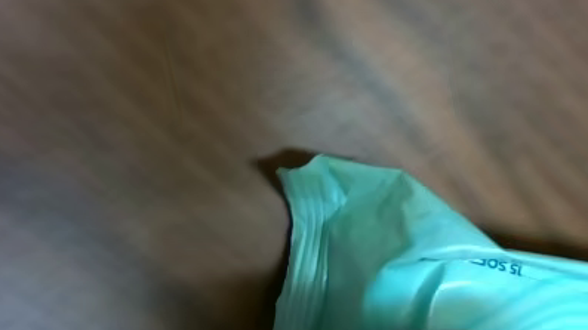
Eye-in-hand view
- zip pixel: not in this picture
- depth at the point at (x=202, y=253): 10.5 centimetres
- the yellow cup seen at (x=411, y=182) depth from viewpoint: not visible
- distance the teal wipes packet seen at (x=471, y=326) to the point at (x=382, y=25): 6.7 centimetres
